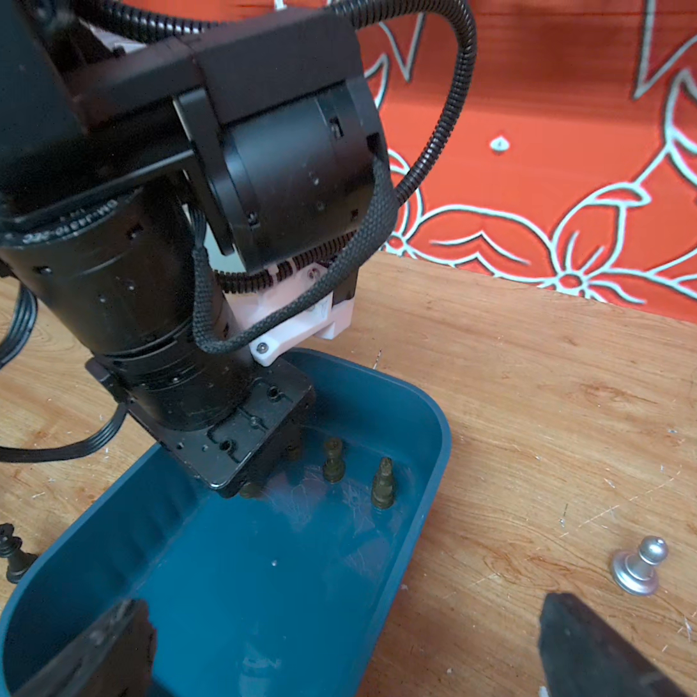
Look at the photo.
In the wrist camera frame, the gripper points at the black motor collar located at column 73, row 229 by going up.
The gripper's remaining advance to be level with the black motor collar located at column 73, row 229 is 71mm.
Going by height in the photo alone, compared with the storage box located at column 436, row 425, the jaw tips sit lower.
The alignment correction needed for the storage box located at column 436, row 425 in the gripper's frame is 58mm to the right and 69mm down.
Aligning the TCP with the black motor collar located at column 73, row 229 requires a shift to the left.
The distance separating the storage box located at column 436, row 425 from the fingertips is 201mm.
